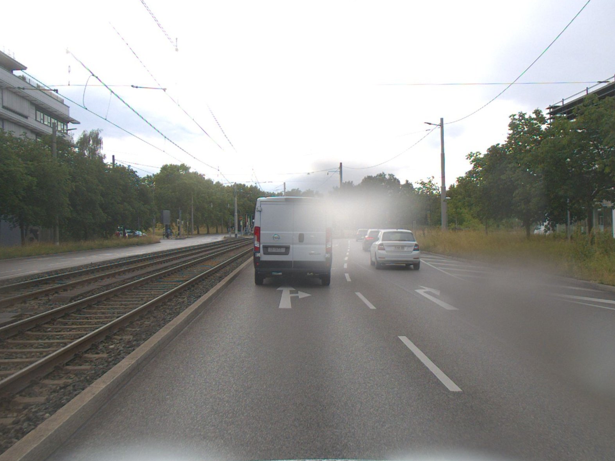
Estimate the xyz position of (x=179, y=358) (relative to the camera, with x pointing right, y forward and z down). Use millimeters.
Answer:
(-1488, 7313, 1419)

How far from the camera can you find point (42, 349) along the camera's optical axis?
8.25m

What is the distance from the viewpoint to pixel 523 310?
1190 cm

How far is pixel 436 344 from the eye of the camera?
27.3ft

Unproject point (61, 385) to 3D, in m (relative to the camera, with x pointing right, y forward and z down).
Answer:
(-2.39, 6.15, 1.43)

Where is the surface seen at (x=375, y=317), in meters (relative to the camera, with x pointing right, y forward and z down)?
(1.16, 10.72, 1.42)

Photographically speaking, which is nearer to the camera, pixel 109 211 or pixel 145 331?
pixel 145 331

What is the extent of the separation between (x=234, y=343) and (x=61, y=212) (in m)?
50.5

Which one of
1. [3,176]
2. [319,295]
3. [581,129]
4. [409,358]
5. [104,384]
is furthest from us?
[3,176]

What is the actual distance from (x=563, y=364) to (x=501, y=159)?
29.2 metres

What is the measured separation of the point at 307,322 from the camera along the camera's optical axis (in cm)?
1014

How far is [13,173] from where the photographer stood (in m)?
46.1

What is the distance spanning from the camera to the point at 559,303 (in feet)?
42.8

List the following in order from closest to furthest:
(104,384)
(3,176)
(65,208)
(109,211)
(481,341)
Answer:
1. (104,384)
2. (481,341)
3. (3,176)
4. (65,208)
5. (109,211)

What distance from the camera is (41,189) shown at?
54.9 m

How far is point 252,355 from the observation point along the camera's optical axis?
7.44 meters

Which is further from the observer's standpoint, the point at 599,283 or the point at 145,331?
the point at 599,283

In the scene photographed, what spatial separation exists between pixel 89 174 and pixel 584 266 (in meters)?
56.1

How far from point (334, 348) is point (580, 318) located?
5189mm

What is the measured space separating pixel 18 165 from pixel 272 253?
38988mm

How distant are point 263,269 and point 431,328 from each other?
6.45 metres

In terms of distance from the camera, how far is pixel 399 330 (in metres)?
9.45

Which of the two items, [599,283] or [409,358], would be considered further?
[599,283]
